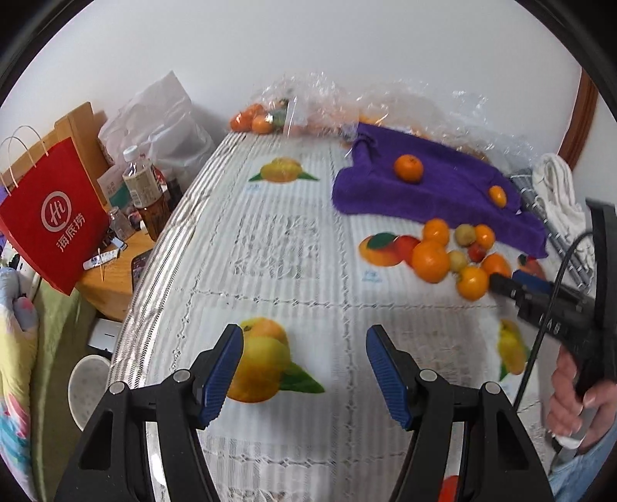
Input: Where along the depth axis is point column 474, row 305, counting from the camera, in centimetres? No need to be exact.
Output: 19cm.
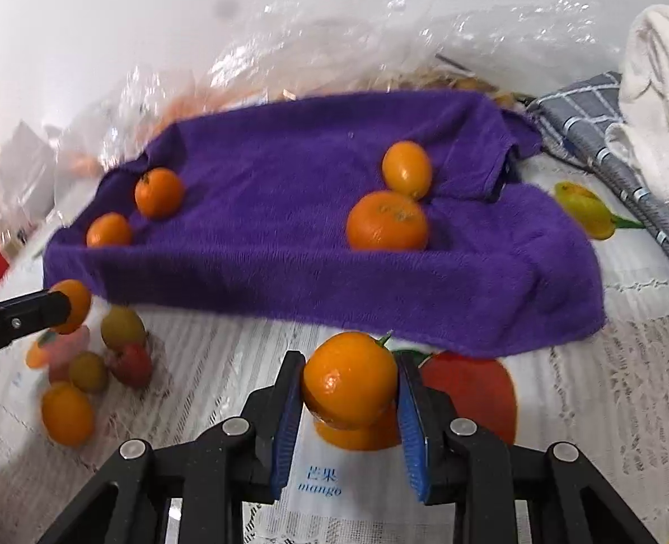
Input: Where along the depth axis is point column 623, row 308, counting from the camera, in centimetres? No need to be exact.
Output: 13cm.
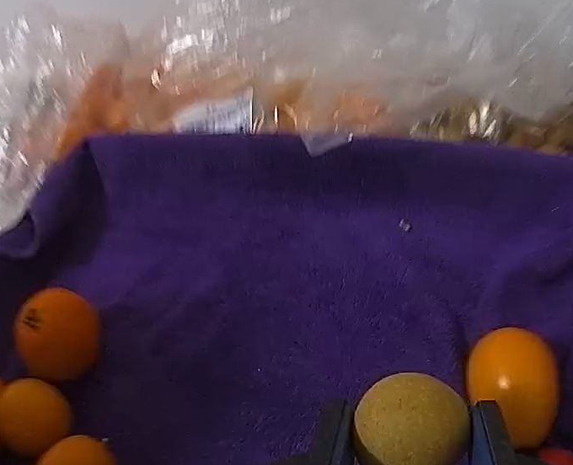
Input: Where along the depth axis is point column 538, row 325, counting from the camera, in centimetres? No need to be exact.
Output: 18cm.
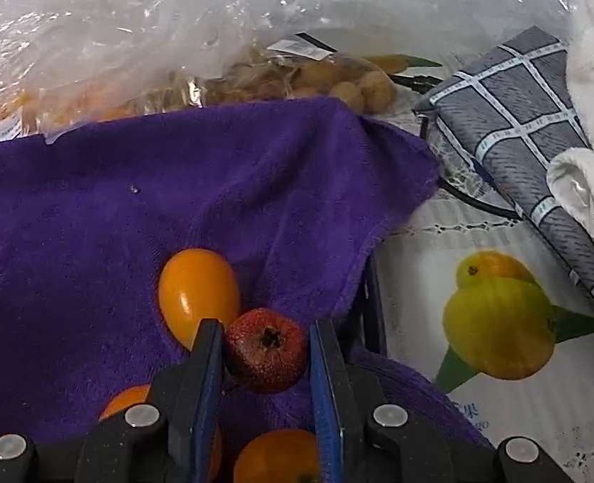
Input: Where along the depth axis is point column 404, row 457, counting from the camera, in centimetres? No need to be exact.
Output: 7cm.
